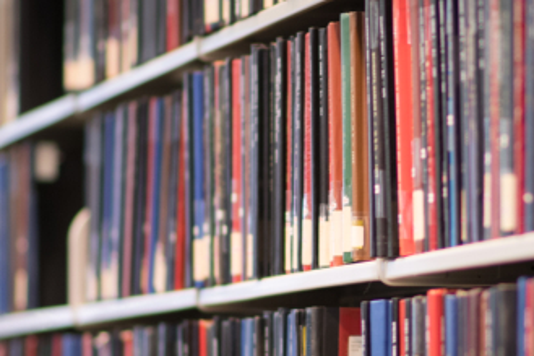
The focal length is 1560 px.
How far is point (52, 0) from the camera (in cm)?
252.2
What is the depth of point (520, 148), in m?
1.581
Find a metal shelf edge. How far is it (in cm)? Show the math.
Pixel: (289, 283)
Edge pixels: (198, 299), (380, 267)
Size in pixels = √((380 − 198)² + (299 − 267)²) = 185 px
Physical size ≈ 22.1 cm
Depth = focal length × physical size / size in pixels = 1560 × 22.1 / 185 = 186.4 cm
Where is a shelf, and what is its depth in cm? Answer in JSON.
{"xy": [533, 247], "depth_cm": 155.9}
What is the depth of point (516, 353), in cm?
156.2
